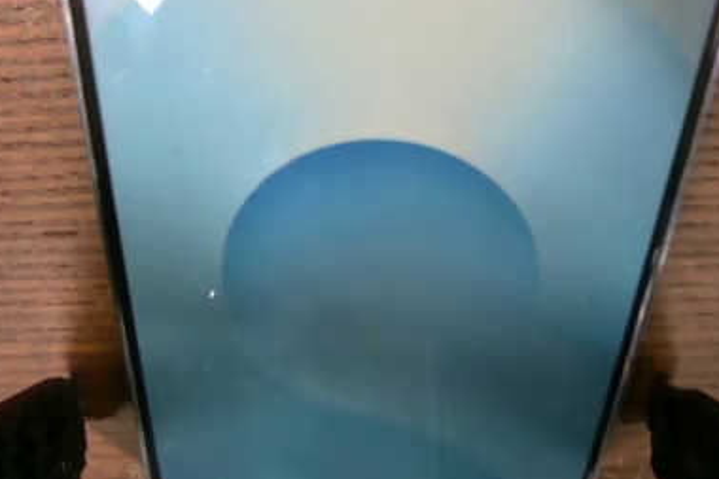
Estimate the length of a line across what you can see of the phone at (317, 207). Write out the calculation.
True span: about 7.8 cm
Edges: (101, 207), (674, 207)
Apparent span = 674 - 101 = 573 px
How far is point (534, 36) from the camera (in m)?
0.072
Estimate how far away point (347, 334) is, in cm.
8.9
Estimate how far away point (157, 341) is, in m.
0.091
